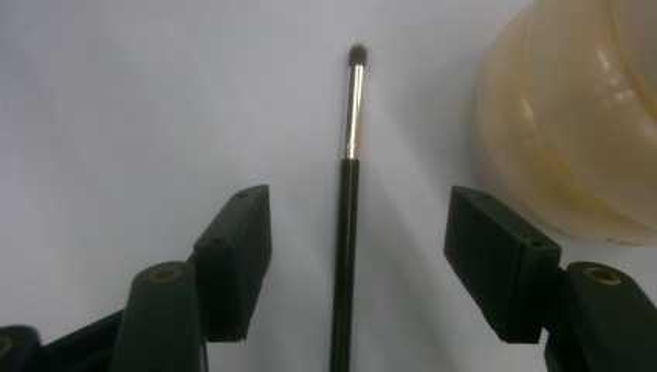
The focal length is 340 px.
How far does the camera sit from the thin black makeup brush located at <346, 225>? Tell me briefly.
Around 13.4cm.
For the log: distance between the surface at <55, 168> and the thin black makeup brush located at <346, 225>? Answer in a sentence.
The distance is about 12.2cm.
What's the depth to the surface at <406, 250>? Tell me briefly.
About 13.6cm from the camera.
Distance from the surface at <547, 247> to the surface at <333, 247>? Answer in a sentence.
They're about 8.1cm apart.
Need depth of the surface at <499, 313> from the camera. Answer in a sentence.
I'd say 7.5cm.
